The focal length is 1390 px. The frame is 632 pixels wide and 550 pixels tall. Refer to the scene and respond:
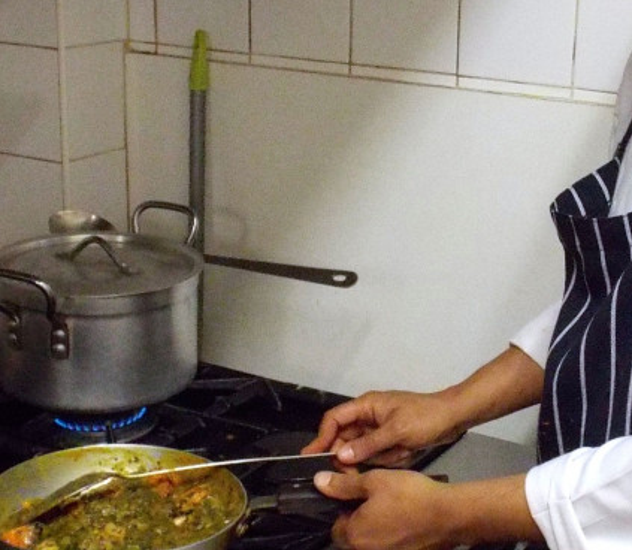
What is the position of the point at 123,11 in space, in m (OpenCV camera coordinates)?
(-0.24, -0.33, 1.76)

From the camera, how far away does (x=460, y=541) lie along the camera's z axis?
116 centimetres

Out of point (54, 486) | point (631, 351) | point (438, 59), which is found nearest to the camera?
point (631, 351)

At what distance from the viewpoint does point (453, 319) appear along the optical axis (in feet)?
5.35

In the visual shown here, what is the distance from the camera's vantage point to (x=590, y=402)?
1154mm

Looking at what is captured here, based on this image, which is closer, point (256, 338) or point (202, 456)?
point (202, 456)

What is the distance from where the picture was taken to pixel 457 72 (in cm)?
156

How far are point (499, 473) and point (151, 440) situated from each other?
1.22ft

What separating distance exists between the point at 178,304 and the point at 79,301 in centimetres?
11

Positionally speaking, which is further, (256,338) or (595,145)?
(256,338)

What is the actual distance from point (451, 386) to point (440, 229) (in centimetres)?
19

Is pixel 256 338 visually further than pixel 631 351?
Yes

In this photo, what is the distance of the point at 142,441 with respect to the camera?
149 cm

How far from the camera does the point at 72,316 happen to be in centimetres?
143

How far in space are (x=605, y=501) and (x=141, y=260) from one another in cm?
68

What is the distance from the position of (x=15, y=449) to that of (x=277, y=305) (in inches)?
17.2

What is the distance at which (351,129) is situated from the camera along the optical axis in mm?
1644

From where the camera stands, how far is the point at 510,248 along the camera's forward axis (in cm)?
157

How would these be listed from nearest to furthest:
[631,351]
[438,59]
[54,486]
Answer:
1. [631,351]
2. [54,486]
3. [438,59]

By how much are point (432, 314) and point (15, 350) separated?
491mm

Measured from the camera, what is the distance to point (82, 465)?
1.36m

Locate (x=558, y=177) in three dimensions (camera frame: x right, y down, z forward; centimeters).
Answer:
(26, -11, 153)

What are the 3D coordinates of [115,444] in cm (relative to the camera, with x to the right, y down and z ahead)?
(-20, 17, 138)
